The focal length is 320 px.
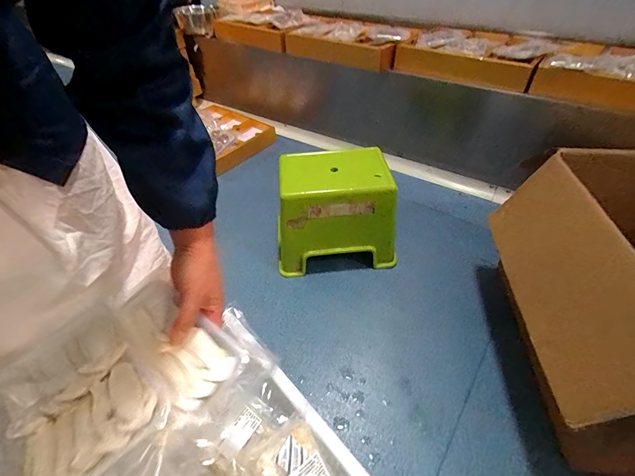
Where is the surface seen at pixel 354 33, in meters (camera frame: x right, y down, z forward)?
(0.135, -0.745, 1.181)

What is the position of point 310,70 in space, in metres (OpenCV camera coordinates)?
(-0.027, -0.660, 1.279)

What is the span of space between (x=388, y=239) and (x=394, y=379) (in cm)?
37.7

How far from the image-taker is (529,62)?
3.228 feet

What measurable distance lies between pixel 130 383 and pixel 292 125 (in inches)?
55.76

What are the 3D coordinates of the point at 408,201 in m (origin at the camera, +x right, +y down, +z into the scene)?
(0.352, -0.142, 1.253)

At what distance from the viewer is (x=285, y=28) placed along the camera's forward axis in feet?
4.166

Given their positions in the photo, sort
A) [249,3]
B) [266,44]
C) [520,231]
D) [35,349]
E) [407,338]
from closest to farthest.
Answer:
[35,349], [407,338], [520,231], [266,44], [249,3]

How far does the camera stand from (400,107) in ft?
3.816

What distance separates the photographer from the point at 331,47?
119.9 cm

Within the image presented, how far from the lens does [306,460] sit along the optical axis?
0.494m

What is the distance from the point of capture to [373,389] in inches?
30.02

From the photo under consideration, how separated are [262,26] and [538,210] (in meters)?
1.250

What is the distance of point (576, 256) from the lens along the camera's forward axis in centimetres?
86.2

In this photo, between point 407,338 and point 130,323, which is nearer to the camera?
point 130,323

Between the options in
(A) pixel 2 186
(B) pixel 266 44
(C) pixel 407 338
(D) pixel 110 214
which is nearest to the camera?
(A) pixel 2 186

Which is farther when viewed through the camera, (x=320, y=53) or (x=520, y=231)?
(x=320, y=53)

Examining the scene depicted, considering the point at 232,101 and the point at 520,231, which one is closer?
the point at 520,231

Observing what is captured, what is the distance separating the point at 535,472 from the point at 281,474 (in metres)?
0.536

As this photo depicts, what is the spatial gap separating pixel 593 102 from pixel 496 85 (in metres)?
0.265

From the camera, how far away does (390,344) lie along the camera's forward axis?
853 mm

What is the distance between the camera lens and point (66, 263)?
515mm

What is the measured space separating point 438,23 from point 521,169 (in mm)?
604
